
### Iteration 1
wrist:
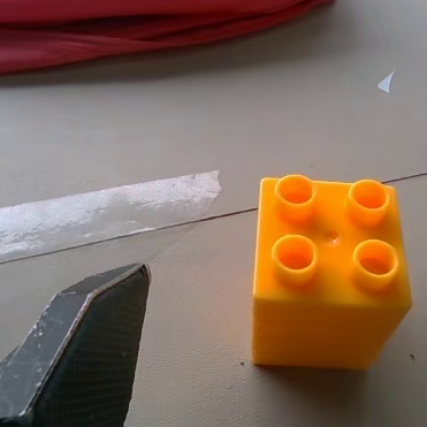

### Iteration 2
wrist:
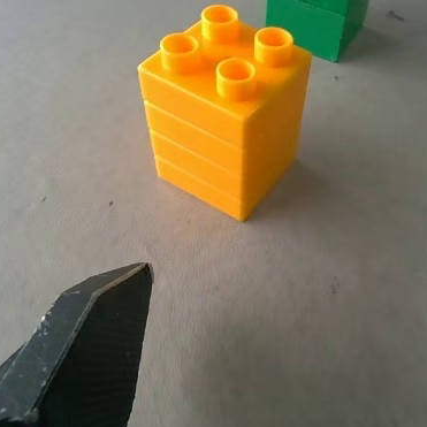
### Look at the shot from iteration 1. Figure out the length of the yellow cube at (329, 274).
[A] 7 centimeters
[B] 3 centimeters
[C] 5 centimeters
[C]

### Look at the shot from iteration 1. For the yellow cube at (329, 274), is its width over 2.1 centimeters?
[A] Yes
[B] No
[A]

